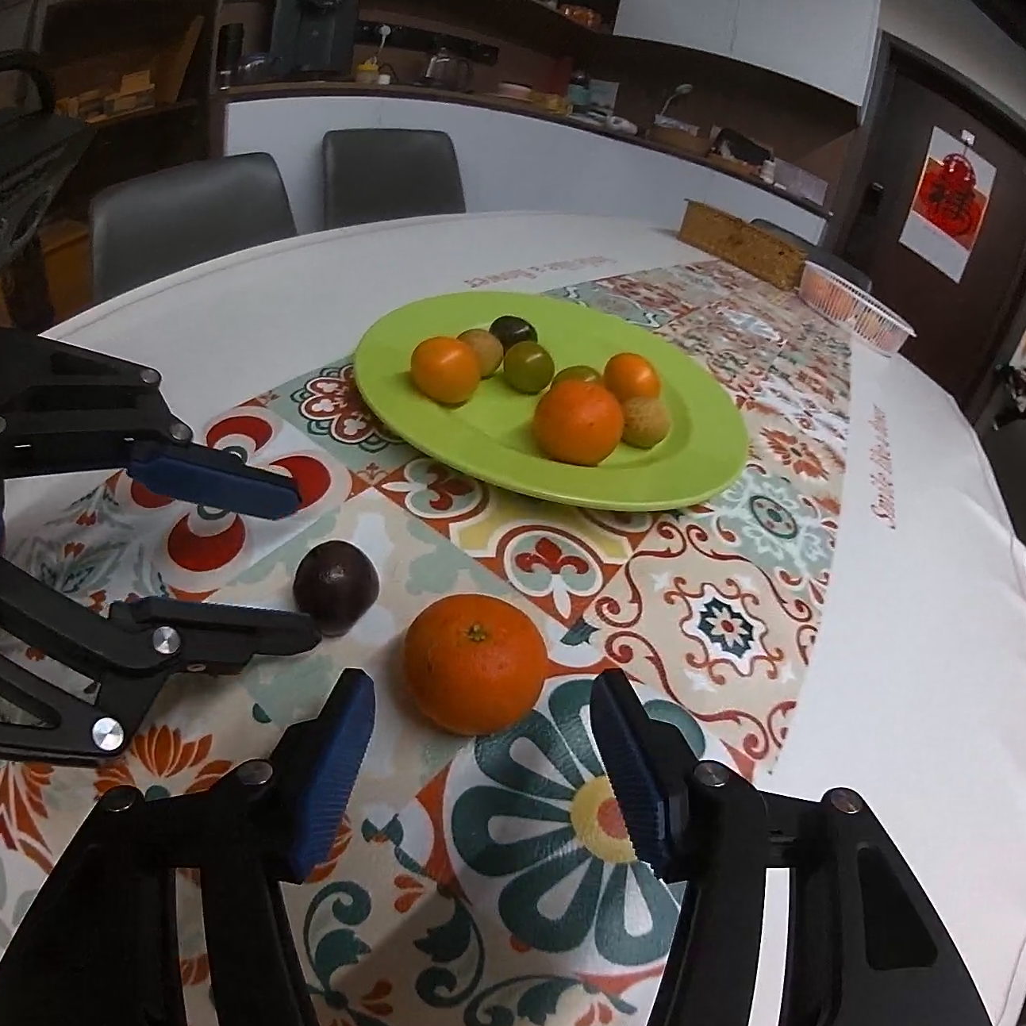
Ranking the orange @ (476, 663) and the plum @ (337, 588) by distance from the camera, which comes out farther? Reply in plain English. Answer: It's the plum.
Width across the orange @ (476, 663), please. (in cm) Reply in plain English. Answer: Close to 3.9 cm.
